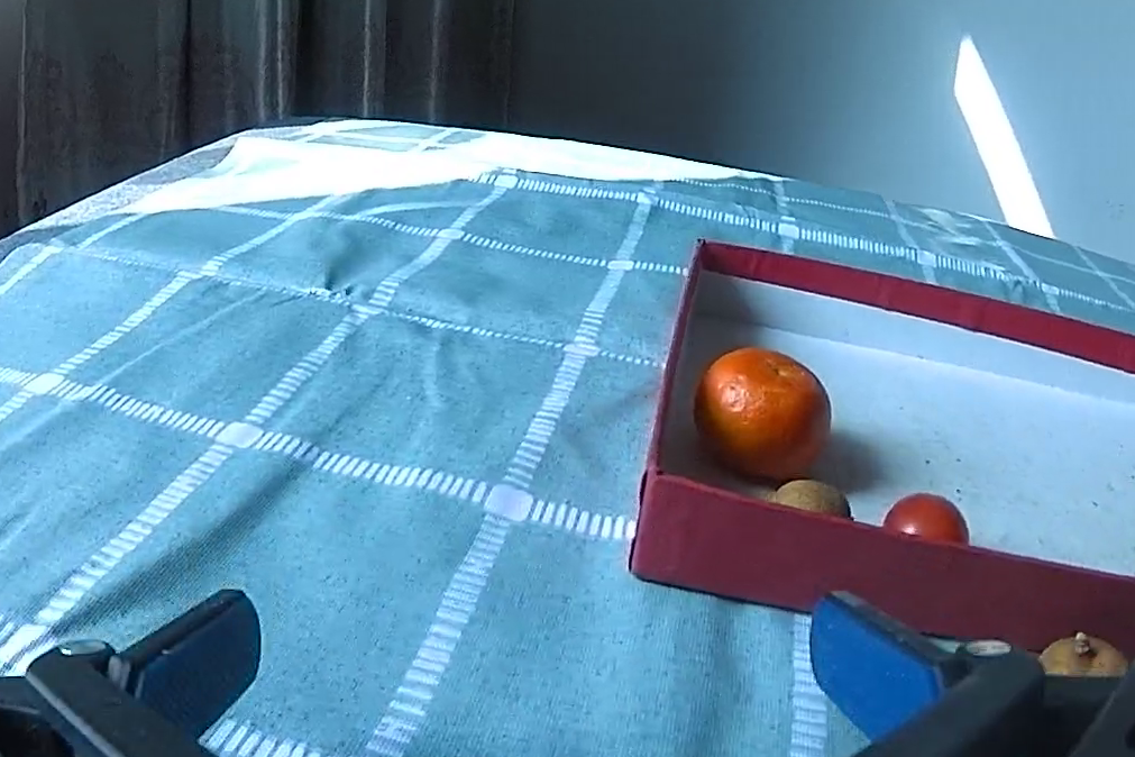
- Swinging the camera to the right, is the tangerine @ x=762, y=406 lost from view later or earlier than the middle of the current shot?
= later
- Should a gripper that must stay clear of the tangerine @ x=762, y=406 avoid moving right from the red cherry tomato @ x=937, y=512, as seen by the camera?
= no
- To slide the red box @ x=1124, y=476 to the horizontal centre of the photo, which way should it move, left or right?
= left
